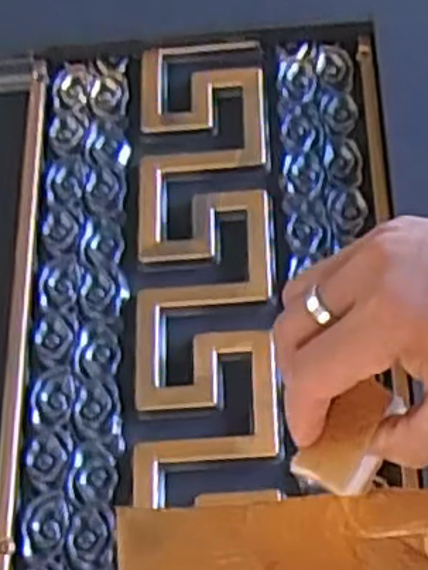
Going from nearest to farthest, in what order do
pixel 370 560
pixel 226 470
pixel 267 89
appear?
pixel 370 560 → pixel 226 470 → pixel 267 89

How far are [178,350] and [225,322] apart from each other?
1.48 inches

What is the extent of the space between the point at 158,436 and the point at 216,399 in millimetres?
45

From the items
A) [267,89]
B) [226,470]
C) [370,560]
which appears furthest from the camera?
[267,89]

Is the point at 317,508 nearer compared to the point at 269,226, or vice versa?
the point at 317,508

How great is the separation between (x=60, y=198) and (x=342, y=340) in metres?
0.410

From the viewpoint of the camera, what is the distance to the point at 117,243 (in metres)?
0.624

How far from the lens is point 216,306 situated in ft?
1.931

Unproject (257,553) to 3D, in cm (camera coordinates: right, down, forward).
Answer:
(1.7, 11.0, 33.4)

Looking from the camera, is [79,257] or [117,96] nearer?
[79,257]

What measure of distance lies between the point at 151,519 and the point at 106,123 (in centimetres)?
41.4

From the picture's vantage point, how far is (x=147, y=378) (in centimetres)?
56.6

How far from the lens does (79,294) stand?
60.8cm

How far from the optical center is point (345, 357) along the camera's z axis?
0.281m

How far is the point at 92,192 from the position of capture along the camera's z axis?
0.653 m

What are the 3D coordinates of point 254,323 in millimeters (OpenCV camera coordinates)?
(28, 27, 580)

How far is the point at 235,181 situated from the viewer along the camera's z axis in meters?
0.636

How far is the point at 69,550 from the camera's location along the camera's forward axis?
51.2 centimetres

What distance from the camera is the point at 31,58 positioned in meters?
0.716

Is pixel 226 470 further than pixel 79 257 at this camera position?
No

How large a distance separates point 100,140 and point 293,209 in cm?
16.0

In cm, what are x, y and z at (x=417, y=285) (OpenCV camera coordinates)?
(6.6, 0.0, 27.4)

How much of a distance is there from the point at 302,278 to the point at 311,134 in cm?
35.5
